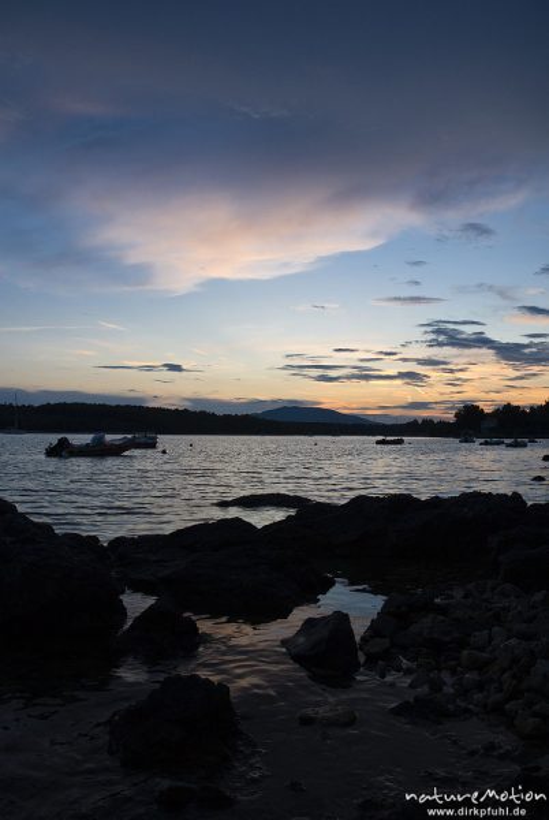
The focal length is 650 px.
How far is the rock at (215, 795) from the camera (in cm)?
632.4
